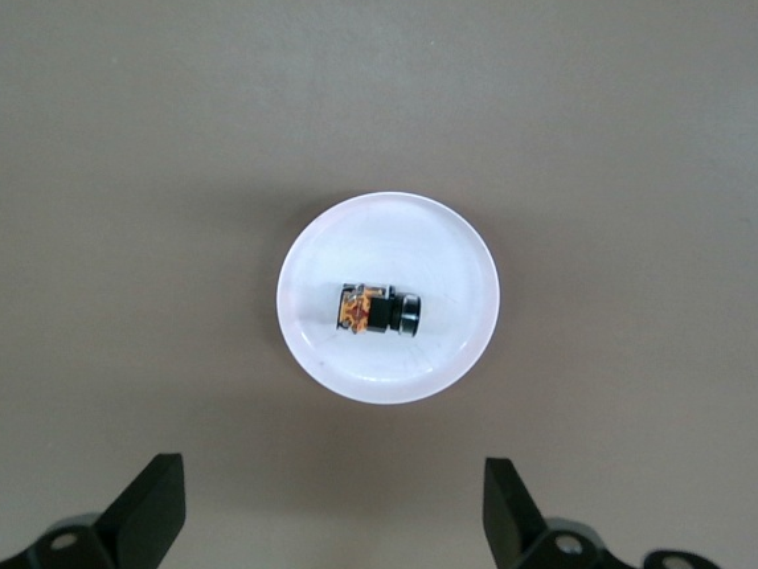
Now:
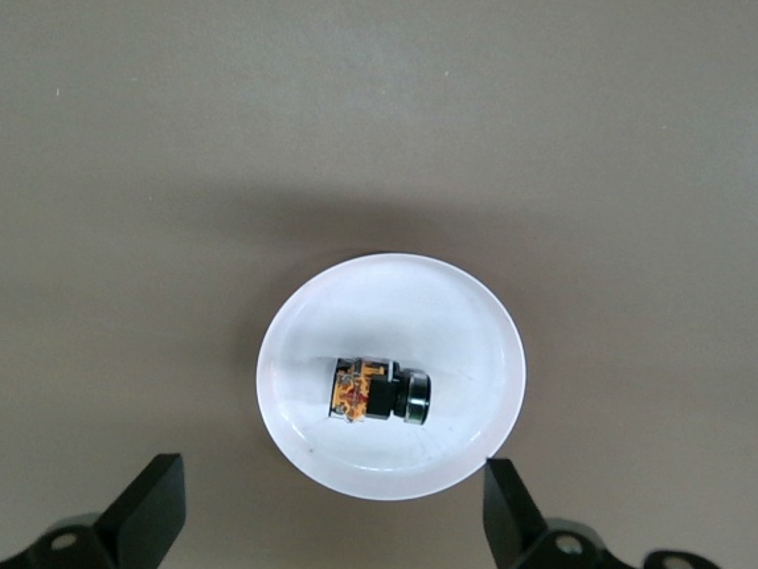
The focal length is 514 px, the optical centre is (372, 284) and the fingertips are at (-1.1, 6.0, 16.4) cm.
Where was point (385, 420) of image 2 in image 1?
[383, 333]
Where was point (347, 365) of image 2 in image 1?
[351, 287]
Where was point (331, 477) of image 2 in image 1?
[339, 384]
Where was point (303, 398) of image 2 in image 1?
[315, 318]
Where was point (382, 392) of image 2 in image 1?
[380, 308]
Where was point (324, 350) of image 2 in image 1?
[332, 276]
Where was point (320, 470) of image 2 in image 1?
[330, 379]
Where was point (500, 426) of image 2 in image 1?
[479, 341]
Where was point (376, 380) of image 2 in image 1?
[375, 298]
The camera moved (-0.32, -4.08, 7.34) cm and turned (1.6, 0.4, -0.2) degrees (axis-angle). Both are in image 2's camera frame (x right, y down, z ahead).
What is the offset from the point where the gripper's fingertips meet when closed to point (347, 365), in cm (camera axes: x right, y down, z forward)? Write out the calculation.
Same point in image 1: (351, 287)
Lens distortion: small
Without the rotation = (351, 287) rotated by (-1.6, -0.4, 0.2) degrees = (347, 301)
Shift in y = 301 - 365 = -64 px
Pixels from centre = 301 - 284 = 17 px
Depth = (focal length * move down - pixels from centre * move ahead) / shift = (514 * (-4.08) - 17 * 7.34) / (-64) = (-2097.12 - 124.78) / (-64) = -2221.9 / (-64) = 34.7 cm
Right of the camera = (x - centre x) * depth / focal length = (347 - 372) * 34.7 / 514 = -1.7 cm
Down from the camera = (y - centre y) * depth / focal length = (365 - 284) * 34.7 / 514 = 5.5 cm
From the fingertips = (right, down, depth) - fingertips = (-1.7, 5.5, 34.7) - (-1.1, 6.0, 16.4) = (-0.6, -0.5, 18.3) cm
If I closed now, would that point be between the fingertips? no
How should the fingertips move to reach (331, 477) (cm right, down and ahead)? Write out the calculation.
Same point in image 1: (339, 384)
Lens distortion: small
Without the rotation = (339, 384) rotated by (-1.6, -0.4, 0.2) degrees = (335, 399)
Shift in y = 399 - 477 = -78 px
Pixels from centre = 399 - 284 = 115 px
Depth = (focal length * move down - pixels from centre * move ahead) / shift = (514 * (-4.08) - 115 * 7.34) / (-78) = (-2097.12 - 844.1) / (-78) = -2941.22 / (-78) = 37.7 cm
Right of the camera = (x - centre x) * depth / focal length = (331 - 372) * 37.7 / 514 = -3.0 cm
Down from the camera = (y - centre y) * depth / focal length = (477 - 284) * 37.7 / 514 = 14.2 cm
From the fingertips = (right, down, depth) - fingertips = (-3.0, 14.2, 37.7) - (-1.1, 6.0, 16.4) = (-1.9, 8.2, 21.3) cm
If I closed now, would that point be between the fingertips? no
